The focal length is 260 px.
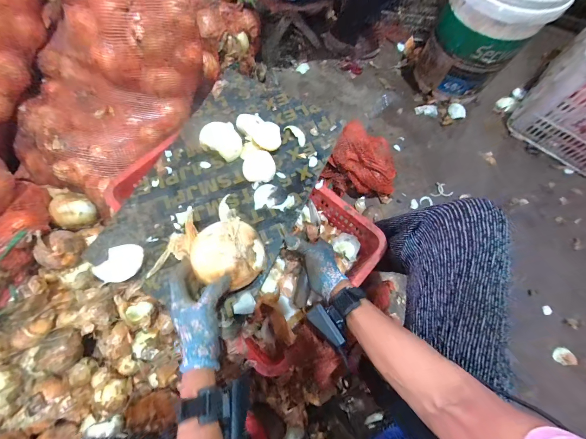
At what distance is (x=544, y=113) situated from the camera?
0.89 meters

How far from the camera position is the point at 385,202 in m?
0.85

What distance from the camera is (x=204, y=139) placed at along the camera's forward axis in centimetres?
55.0

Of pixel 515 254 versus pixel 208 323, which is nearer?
pixel 208 323

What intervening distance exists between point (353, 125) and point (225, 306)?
646mm

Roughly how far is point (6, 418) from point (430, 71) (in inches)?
61.97

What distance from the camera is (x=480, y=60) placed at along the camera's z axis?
32.53 inches

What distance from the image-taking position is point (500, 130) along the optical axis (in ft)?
3.22

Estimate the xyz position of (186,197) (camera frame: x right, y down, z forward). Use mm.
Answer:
(-222, -47, 542)

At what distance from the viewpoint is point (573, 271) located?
84.5 centimetres

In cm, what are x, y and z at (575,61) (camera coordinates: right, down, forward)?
(87.1, -48.9, 80.2)

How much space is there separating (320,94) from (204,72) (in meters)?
0.44

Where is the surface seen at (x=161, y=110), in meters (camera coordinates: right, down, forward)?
(-0.368, -0.306, 0.728)

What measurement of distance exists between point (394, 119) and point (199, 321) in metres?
0.97

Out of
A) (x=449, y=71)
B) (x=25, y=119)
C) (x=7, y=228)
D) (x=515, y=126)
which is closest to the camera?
(x=7, y=228)

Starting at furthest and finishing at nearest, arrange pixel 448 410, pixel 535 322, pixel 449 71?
1. pixel 449 71
2. pixel 535 322
3. pixel 448 410

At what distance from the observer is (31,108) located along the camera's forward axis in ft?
2.15

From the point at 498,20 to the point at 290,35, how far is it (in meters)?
0.73

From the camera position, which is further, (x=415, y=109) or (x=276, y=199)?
(x=415, y=109)

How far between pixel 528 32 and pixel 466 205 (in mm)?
778

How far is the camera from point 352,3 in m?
1.02

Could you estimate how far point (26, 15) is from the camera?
2.072 ft
